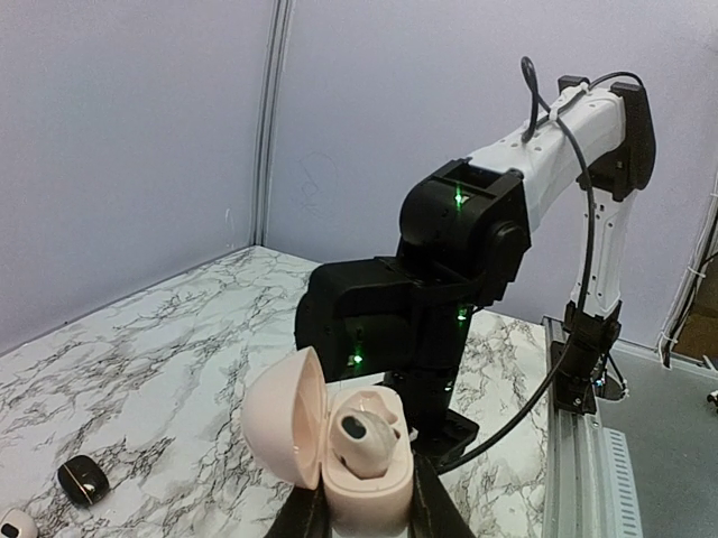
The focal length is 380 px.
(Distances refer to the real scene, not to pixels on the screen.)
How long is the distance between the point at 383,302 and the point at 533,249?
61.4 centimetres

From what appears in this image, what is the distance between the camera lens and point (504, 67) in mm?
629

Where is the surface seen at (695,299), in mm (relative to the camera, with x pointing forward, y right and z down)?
(577, 680, 49)

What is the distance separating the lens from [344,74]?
0.764m

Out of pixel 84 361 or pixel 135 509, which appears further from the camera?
pixel 84 361

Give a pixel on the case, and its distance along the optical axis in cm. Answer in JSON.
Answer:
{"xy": [361, 476], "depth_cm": 7.4}

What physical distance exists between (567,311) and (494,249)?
1.237 feet

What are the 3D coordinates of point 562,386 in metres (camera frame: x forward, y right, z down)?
(0.501, 0.295, 0.165)

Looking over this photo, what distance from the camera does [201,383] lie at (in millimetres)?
433

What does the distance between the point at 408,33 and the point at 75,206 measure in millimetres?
713

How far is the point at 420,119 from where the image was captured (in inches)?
28.87

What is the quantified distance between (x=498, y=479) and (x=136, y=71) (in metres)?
0.799

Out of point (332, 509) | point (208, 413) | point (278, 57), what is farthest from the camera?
point (278, 57)

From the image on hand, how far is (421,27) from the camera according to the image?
0.665 metres

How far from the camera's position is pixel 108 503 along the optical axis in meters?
0.247

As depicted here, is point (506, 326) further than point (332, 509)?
Yes

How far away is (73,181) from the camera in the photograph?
46.4cm

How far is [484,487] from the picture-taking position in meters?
0.339
